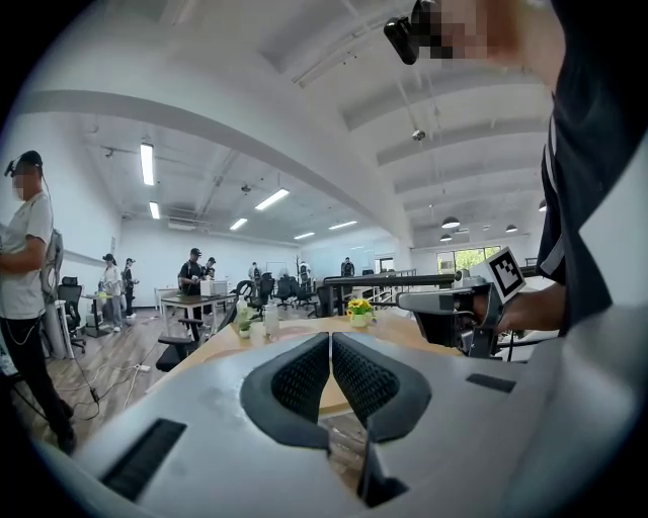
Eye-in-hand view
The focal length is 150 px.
The spot at (255, 221) — depth?
A) 11.19 meters
B) 6.21 meters
B)
How much distance lies between the spot at (255, 221) and the spot at (379, 223), point to point?
A) 10.24 meters
B) 20.16 meters
C) 2.64 meters
D) 5.20 meters
D)
Need the closer of the spot at (388, 120) and the spot at (379, 223) to the camera.
A) the spot at (379, 223)
B) the spot at (388, 120)
B)
What depth does the camera see the spot at (438, 146) at?
A) 5.15 meters
B) 1.18 meters
C) 2.46 meters
C)
From the camera's point of view, is the spot at (442, 243) more than 11 meters away?
A) No
B) Yes
A)
What's the range from the camera to the spot at (221, 353)?
A) 0.48 meters
B) 0.97 meters
C) 0.68 meters
A)
For this image, is the spot at (439, 268) less than 2 meters away from the camera?
A) No
B) Yes
A)
